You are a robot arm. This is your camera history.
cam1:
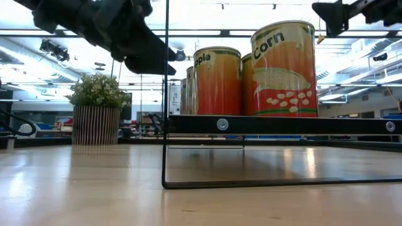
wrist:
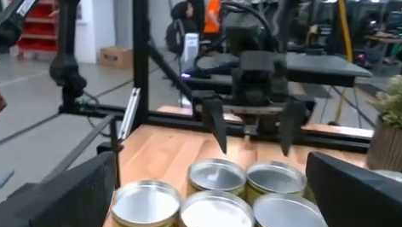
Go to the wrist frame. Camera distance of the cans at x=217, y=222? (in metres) about 0.25m
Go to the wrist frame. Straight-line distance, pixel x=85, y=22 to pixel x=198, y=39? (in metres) about 2.53m
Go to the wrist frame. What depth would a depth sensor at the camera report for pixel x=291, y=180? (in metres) about 0.32m
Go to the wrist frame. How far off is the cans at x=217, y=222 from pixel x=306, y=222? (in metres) about 0.08m
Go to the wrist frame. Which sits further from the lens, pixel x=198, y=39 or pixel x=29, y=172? pixel x=198, y=39
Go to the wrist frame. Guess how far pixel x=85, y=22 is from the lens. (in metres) about 4.82m
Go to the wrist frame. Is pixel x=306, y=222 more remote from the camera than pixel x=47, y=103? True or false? false
